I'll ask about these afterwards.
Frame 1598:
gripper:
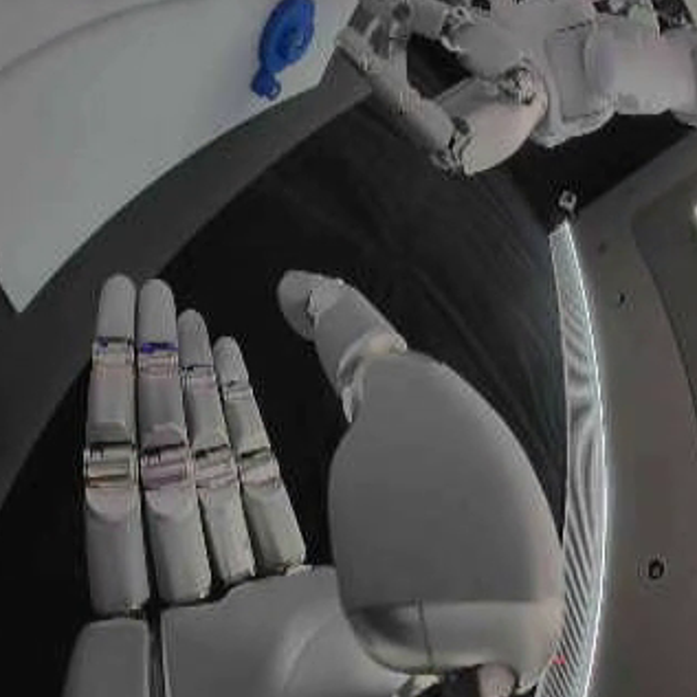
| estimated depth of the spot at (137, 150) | 149 millimetres |
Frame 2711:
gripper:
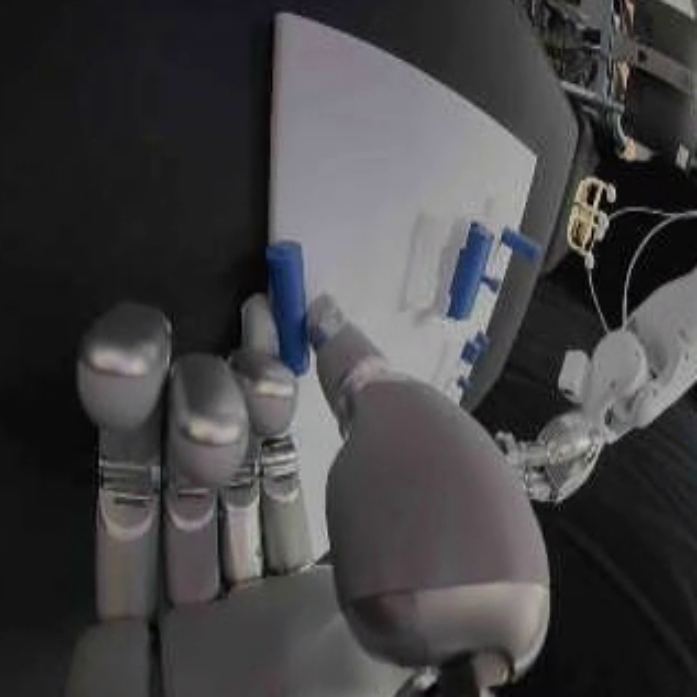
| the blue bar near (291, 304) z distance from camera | 124 millimetres |
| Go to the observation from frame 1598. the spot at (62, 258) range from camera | 126 millimetres |
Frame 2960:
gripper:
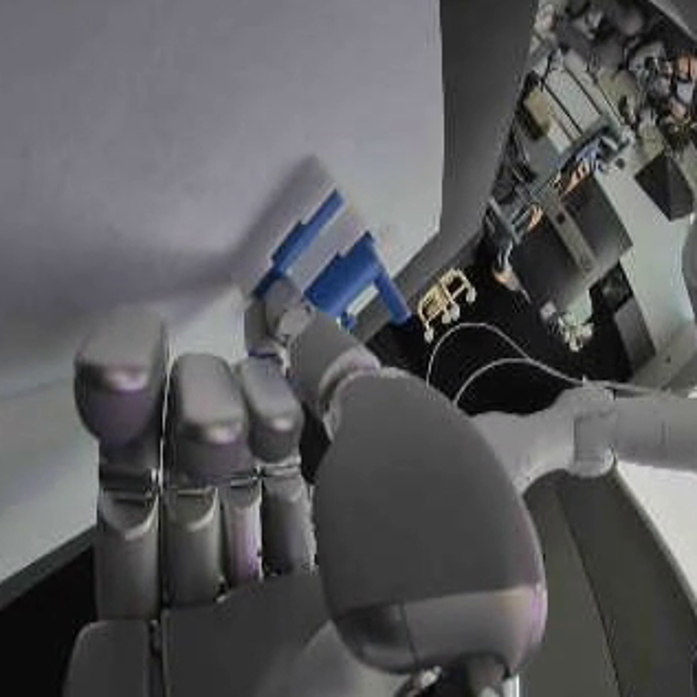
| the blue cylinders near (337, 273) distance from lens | 139 millimetres |
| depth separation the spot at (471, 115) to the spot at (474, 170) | 95 millimetres |
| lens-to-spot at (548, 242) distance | 1142 millimetres |
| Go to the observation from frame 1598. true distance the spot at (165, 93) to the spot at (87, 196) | 72 millimetres |
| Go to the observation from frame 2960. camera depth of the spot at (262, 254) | 123 millimetres |
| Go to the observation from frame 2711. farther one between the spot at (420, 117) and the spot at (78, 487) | the spot at (420, 117) |
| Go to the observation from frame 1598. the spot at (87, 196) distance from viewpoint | 126 millimetres |
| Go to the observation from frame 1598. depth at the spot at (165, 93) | 142 millimetres |
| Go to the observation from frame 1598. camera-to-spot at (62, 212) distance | 111 millimetres |
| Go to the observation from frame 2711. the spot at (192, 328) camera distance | 111 millimetres |
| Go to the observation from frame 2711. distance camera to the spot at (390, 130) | 137 millimetres |
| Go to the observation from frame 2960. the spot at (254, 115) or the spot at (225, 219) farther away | the spot at (225, 219) |
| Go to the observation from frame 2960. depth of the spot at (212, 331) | 136 millimetres |
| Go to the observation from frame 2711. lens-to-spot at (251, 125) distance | 95 millimetres |
